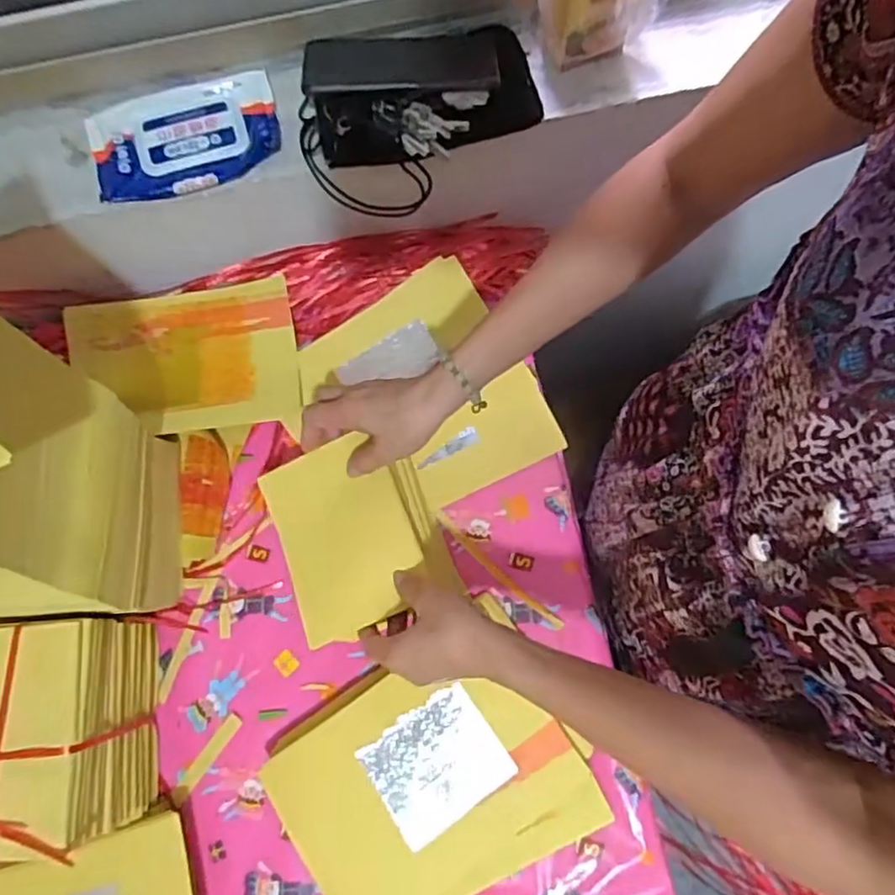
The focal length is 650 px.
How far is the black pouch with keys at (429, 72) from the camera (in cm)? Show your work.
Opposite edges: (301, 92), (531, 74)
Real size ≈ 20.8 cm
Size in the image = sqrt((531 - 301)^2 + (92 - 74)^2) = 231 px
Distance = focal length * real size / size in the image = 650 * 20.8 / 231 = 58.5 cm
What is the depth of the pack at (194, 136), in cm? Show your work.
Opposite edges: (94, 163), (278, 116)
Real size ≈ 17.3 cm
Size in the image = sqrt((278 - 94)^2 + (163 - 116)^2) = 190 px
Distance = focal length * real size / size in the image = 650 * 17.3 / 190 = 59.2 cm
